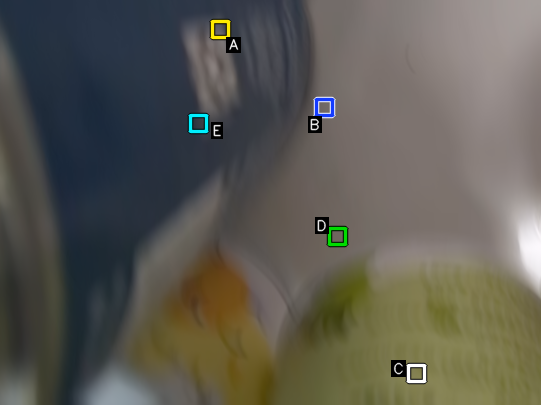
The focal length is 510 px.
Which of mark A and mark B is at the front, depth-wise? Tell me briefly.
Should be mark A.
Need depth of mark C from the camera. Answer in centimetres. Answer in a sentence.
The camera is 7.3 cm from mark C.
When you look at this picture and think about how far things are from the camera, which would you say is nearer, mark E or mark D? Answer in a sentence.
Mark E is closer to the camera.
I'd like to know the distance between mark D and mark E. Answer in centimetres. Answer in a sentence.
The distance is about 8.6 cm.
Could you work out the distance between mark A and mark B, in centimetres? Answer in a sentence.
I'd say 6.3 cm.
